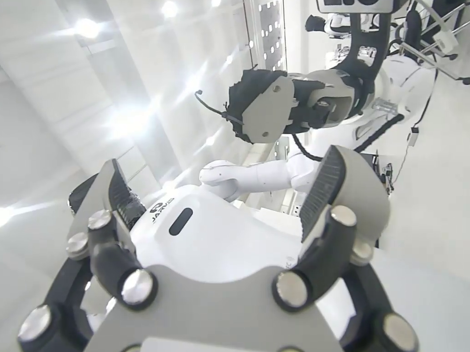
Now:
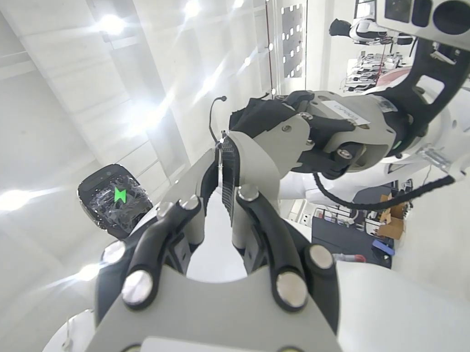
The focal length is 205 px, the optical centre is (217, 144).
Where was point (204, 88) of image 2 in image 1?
[188, 89]
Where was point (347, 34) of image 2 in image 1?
[322, 30]
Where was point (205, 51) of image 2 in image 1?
[186, 52]
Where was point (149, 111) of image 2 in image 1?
[134, 115]
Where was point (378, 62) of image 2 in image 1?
hidden
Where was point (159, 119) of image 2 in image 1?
[144, 123]
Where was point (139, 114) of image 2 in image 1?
[124, 119]
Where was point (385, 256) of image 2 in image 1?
hidden
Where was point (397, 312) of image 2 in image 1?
hidden
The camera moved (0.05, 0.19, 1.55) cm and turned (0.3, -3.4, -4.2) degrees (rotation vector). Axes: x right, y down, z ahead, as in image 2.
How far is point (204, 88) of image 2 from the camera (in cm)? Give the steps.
Match in image 1: (188, 89)
Lens distortion: small
Corrected for the turn = (188, 89) rotated by (-0.3, 3.4, 4.2) degrees = (204, 89)
Disparity in y = 89 - 88 = 1 px, too small to triangulate
Depth ≈ 566.9 cm
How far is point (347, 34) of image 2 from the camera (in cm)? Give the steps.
Match in image 1: (322, 30)
Lens distortion: small
Corrected for the turn = (322, 30) rotated by (-0.3, 3.4, 4.2) degrees = (346, 36)
Disparity in y = 36 - 34 = 2 px, too small to triangulate
Depth ≈ 252.7 cm
